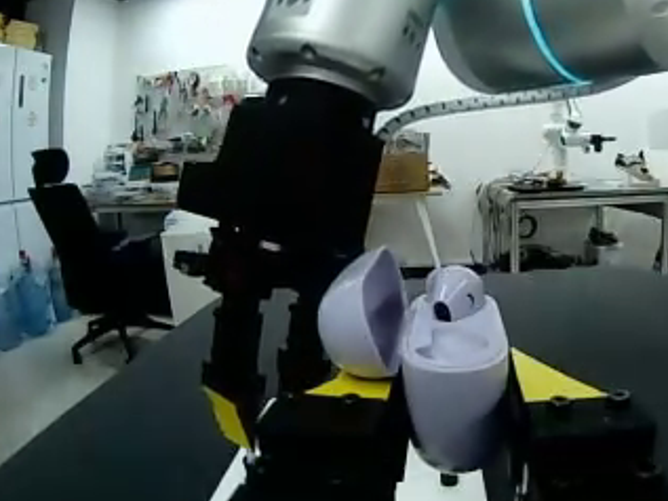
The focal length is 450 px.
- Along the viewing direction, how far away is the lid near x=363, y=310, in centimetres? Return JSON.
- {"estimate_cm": 10.3}
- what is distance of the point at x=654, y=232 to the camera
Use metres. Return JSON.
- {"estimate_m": 2.583}
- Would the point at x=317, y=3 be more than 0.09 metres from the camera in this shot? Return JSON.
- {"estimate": true}
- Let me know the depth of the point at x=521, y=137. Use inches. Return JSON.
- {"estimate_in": 109.8}
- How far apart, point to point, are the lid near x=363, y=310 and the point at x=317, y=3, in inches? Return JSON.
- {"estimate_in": 6.1}
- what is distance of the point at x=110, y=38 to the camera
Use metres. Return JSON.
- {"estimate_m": 3.357}
